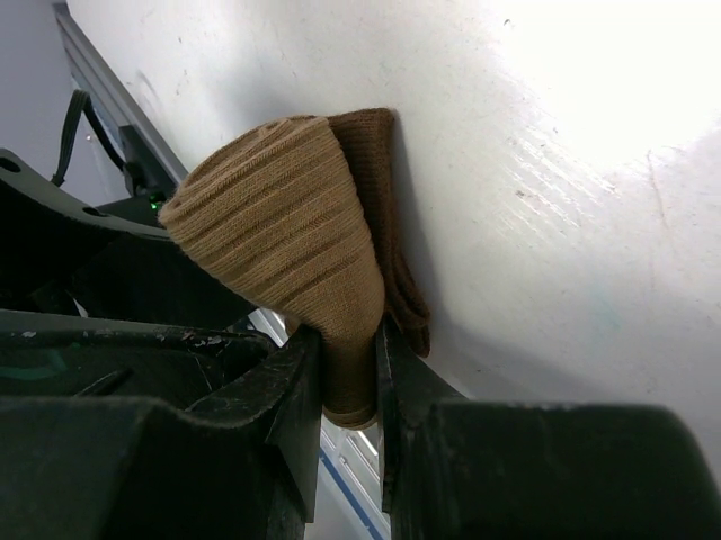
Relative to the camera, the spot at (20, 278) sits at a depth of 15.4 cm.
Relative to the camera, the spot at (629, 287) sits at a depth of 8.5 cm.
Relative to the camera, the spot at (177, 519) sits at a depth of 2.9 cm.
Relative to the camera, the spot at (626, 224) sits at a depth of 8.1 cm.
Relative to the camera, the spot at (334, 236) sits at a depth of 11.3 cm.
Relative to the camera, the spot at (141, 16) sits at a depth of 24.1 cm.
